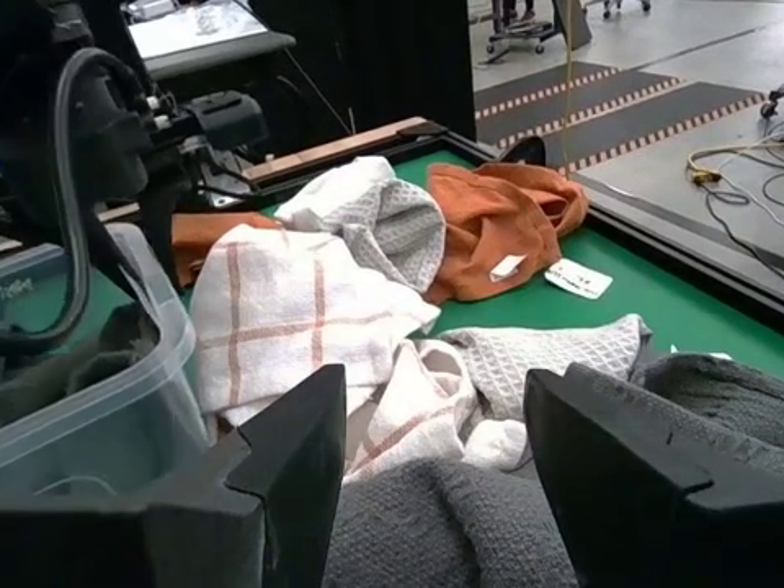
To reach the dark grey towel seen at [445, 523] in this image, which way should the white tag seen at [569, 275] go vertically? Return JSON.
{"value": "down"}
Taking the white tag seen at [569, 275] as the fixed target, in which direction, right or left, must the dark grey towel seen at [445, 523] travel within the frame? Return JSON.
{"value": "right"}
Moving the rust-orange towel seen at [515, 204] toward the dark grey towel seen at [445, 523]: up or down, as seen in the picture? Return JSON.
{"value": "down"}
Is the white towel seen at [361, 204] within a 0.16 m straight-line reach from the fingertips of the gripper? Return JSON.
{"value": false}
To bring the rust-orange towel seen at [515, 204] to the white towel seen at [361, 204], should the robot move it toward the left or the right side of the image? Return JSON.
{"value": "left"}
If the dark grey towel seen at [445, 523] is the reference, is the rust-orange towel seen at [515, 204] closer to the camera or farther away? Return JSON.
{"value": "farther"}
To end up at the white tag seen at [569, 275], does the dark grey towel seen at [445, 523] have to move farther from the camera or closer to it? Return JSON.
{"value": "farther"}
